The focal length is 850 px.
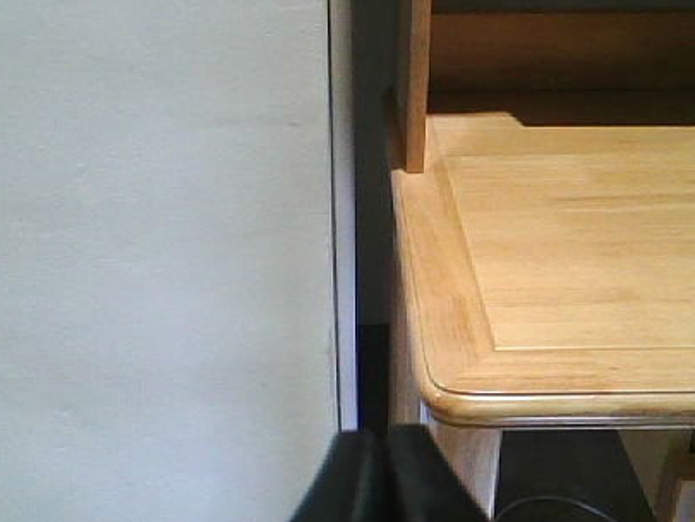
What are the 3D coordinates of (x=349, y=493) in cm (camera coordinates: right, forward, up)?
(0.0, 9.5, -2.6)

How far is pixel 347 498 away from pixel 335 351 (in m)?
0.697

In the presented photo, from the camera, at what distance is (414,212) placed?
639 millimetres

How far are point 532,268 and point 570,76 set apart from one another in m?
0.389

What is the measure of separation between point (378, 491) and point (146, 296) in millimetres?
680

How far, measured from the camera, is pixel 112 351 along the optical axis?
0.782m

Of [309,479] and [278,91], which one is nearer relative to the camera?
[278,91]

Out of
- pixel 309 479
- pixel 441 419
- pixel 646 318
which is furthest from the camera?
pixel 309 479

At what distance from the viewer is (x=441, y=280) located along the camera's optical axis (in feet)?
1.794

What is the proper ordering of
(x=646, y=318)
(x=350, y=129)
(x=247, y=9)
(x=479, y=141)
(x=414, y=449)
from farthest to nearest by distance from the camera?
1. (x=479, y=141)
2. (x=350, y=129)
3. (x=247, y=9)
4. (x=646, y=318)
5. (x=414, y=449)

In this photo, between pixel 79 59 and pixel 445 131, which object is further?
pixel 445 131

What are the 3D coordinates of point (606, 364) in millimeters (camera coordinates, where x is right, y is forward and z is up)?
(144, 466, -58)

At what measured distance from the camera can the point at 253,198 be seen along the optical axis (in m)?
0.707

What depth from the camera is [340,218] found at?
72.5 centimetres

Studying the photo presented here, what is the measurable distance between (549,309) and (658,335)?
0.209ft

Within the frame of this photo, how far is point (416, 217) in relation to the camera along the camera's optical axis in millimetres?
632

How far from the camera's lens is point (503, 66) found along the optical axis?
0.872 m

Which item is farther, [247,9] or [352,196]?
[352,196]

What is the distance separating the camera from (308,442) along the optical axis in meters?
0.838

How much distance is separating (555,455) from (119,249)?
776 mm

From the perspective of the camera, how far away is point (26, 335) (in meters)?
0.773

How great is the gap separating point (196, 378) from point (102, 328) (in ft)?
0.318

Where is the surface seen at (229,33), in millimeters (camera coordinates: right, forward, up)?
(-88, 641, 170)
